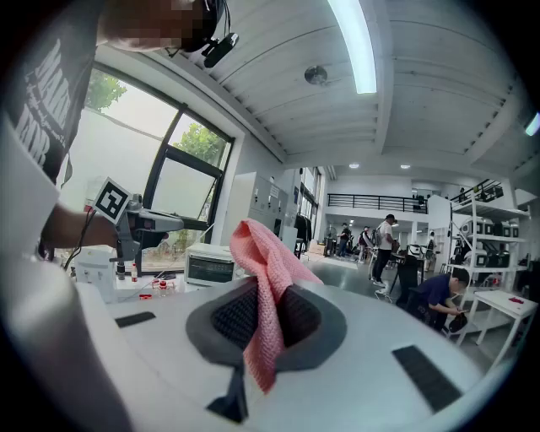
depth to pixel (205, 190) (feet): 5.8
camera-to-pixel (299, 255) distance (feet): 10.2
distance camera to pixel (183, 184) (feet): 4.9
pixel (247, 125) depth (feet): 5.6
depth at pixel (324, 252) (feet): 17.1
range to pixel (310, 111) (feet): 4.7
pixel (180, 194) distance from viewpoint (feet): 4.9
